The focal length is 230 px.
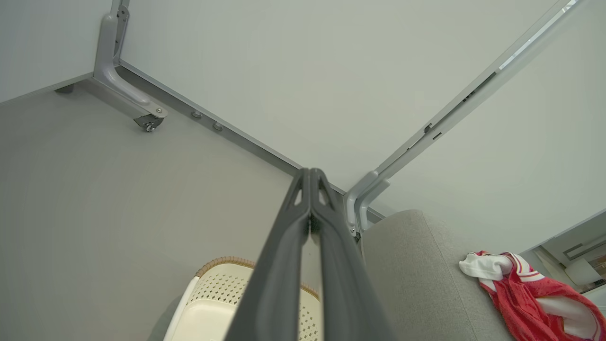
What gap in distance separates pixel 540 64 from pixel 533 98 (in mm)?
109

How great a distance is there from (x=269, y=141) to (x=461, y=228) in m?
0.978

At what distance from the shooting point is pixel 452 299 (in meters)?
0.469

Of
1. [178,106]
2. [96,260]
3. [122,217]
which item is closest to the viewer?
[96,260]

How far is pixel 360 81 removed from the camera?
0.722 meters

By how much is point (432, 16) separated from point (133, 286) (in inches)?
37.27

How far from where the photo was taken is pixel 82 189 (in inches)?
19.52

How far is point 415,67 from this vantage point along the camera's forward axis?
0.689m

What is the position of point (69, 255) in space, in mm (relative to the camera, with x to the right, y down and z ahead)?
(-439, 173, 413)

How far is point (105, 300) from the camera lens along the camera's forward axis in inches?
15.86

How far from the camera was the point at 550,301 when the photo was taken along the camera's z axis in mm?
423

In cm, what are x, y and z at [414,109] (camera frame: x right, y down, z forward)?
(37.0, -17.7, 76.6)

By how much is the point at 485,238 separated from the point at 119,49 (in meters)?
1.674

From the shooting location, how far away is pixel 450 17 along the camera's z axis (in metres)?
0.609

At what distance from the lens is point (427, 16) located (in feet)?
2.007

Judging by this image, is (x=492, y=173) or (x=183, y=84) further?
(x=492, y=173)

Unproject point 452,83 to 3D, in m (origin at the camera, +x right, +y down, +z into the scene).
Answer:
(0.464, -0.248, 0.711)

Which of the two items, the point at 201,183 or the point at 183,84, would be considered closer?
the point at 201,183

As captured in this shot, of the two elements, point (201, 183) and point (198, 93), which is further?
point (198, 93)

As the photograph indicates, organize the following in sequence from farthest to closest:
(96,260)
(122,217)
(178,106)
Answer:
(178,106) > (122,217) > (96,260)

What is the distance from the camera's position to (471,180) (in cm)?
91.5

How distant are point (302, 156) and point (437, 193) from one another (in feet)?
1.922

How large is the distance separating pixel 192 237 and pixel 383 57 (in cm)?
71.7
